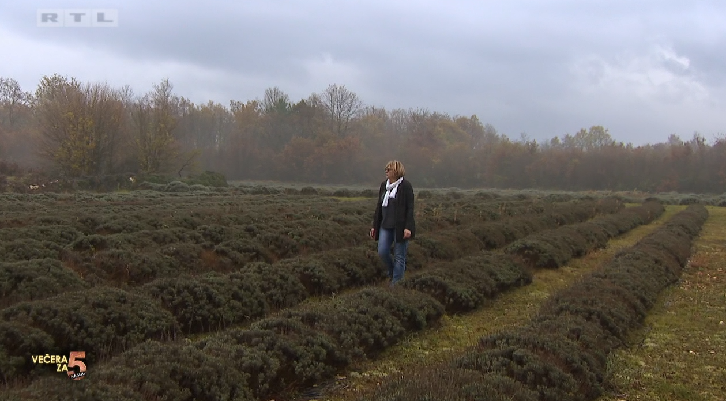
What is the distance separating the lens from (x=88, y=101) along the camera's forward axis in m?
50.2

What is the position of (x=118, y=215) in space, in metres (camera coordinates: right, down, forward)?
(-7.18, 0.45, 16.55)

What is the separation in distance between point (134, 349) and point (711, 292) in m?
10.7

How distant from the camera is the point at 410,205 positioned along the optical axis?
8.57m

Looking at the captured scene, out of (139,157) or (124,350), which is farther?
(139,157)

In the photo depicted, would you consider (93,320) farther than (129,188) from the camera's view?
No

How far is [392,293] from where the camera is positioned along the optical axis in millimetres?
7832

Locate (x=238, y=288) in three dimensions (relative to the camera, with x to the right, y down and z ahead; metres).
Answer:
(-1.78, 1.26, 8.07)

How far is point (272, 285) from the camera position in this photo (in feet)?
28.3

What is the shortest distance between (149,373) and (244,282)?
3.76m

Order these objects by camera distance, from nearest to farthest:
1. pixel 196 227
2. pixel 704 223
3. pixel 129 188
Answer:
pixel 196 227 → pixel 704 223 → pixel 129 188

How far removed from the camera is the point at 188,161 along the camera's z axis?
6000cm

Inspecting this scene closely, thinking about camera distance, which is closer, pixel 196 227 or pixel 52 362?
pixel 52 362

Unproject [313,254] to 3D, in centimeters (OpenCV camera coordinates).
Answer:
(-96, 106, 1102)

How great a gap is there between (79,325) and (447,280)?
545cm

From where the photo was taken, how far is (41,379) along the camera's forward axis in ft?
14.1

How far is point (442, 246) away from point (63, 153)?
43950mm

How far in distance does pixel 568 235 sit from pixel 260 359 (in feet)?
42.4

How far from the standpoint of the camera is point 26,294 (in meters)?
7.45

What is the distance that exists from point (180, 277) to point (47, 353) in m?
2.90

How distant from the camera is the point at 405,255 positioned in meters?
8.90

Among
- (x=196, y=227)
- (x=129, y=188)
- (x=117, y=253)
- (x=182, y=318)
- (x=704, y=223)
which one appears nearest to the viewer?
(x=182, y=318)

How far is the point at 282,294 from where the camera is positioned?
8.67m
